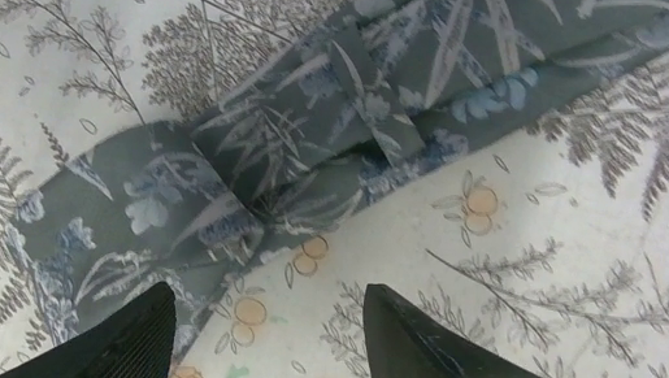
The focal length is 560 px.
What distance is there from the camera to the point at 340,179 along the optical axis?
0.643 ft

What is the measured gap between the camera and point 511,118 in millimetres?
189

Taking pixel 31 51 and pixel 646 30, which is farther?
pixel 31 51

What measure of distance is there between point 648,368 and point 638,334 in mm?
12

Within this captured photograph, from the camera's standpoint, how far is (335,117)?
0.191 metres

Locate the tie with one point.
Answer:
[302, 159]

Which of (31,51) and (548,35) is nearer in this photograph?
(548,35)

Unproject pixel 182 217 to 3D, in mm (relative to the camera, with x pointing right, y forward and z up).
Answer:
(-46, 165, -9)

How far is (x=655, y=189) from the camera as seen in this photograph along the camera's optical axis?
0.631 ft

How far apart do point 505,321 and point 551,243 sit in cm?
3.1

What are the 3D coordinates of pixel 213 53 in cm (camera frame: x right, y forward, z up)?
(-4.6, 21.2, 5.1)

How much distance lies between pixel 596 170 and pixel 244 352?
0.464 ft

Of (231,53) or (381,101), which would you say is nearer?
(381,101)

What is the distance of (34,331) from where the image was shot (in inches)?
9.08

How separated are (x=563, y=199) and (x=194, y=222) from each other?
0.401 feet

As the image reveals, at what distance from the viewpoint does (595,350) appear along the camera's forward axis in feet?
0.646

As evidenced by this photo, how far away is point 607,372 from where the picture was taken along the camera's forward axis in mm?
197

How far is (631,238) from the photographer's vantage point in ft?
0.636
